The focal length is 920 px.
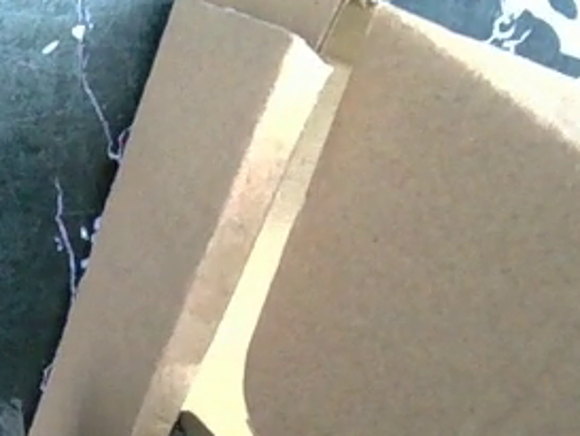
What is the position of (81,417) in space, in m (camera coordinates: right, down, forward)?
(-0.033, 0.032, 0.142)

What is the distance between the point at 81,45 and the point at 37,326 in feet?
0.17

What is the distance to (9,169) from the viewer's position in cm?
15.6

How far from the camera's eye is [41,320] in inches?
6.60

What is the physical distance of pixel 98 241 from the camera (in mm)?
160

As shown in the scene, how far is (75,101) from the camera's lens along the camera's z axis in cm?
15.8

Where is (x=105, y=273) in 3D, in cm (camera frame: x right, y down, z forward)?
(-3.1, 0.9, 15.2)

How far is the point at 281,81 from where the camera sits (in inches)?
4.37

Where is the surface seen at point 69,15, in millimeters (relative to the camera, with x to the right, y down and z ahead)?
(-37, -34, 153)

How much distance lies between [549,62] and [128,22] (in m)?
0.09

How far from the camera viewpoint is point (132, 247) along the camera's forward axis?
0.14 meters

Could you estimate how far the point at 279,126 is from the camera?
113mm

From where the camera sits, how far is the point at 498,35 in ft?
0.63

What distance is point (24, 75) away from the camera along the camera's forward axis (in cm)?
15.3
